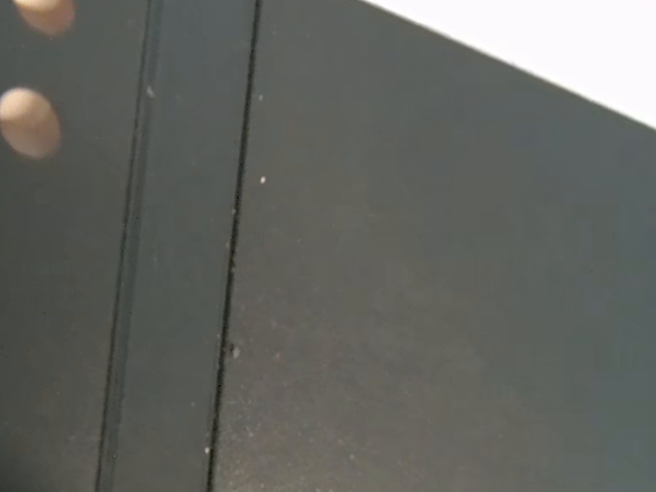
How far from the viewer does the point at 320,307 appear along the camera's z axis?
10.5cm

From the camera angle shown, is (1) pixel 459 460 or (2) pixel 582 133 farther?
(2) pixel 582 133

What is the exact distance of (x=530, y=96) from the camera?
0.150m

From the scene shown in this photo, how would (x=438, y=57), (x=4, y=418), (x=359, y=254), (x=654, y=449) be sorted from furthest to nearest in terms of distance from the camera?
1. (x=654, y=449)
2. (x=438, y=57)
3. (x=359, y=254)
4. (x=4, y=418)

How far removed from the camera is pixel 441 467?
4.63 inches

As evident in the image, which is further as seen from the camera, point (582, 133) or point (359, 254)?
point (582, 133)

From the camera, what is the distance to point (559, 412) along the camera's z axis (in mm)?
140

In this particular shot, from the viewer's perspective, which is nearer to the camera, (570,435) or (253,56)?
(253,56)

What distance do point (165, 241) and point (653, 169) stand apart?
0.139 m

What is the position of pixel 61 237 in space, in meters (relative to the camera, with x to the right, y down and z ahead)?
(-0.037, -0.001, 0.077)

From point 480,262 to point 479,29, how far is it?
49 mm

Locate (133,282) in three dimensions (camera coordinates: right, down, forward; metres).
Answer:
(-0.029, 0.005, 0.083)

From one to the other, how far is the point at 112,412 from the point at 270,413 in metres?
0.028

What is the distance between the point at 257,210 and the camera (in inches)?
3.93

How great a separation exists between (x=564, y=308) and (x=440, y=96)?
0.179 feet

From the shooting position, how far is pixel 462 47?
13.9 cm

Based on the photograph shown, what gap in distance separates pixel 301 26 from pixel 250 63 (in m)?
0.014

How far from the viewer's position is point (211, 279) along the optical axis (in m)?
0.092

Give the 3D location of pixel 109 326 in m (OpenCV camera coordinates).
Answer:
(-0.032, 0.011, 0.079)

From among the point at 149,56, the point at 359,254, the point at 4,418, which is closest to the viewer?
the point at 4,418

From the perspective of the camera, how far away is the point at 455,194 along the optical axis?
13.0cm

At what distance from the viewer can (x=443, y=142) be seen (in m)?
0.130

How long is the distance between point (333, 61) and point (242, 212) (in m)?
0.034
